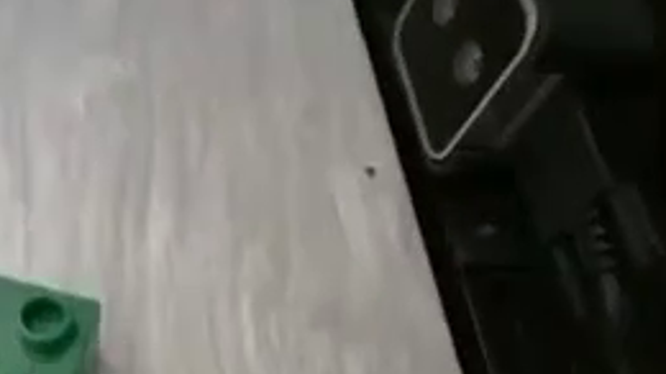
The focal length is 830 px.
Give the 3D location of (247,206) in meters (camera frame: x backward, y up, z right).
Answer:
(-0.185, -0.004, -0.020)

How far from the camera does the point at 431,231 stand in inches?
7.59

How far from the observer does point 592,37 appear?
16.3 cm

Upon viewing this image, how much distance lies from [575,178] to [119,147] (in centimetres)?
9.6

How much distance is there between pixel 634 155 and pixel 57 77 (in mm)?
125

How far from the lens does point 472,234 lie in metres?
0.188

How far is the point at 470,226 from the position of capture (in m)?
0.189

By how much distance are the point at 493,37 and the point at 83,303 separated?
94 millimetres

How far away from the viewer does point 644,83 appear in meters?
0.169

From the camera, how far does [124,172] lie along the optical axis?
0.182 metres

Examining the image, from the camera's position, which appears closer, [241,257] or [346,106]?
[241,257]

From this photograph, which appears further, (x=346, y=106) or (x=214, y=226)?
(x=346, y=106)

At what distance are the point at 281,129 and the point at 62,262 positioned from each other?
0.063m

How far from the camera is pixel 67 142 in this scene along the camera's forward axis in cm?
18.3

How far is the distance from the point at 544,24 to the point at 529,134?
23 millimetres

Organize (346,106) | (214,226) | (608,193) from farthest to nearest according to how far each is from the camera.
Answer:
(346,106)
(214,226)
(608,193)

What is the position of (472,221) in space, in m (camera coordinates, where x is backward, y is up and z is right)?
(-0.189, -0.008, 0.030)

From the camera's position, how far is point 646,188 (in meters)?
0.160

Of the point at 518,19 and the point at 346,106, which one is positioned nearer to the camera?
the point at 518,19

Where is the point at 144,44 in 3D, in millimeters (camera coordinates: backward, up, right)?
(-207, 35, -47)

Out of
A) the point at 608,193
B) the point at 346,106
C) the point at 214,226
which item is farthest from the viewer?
the point at 346,106

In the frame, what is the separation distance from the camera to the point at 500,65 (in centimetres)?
16.8

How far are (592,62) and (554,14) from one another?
0.45 inches
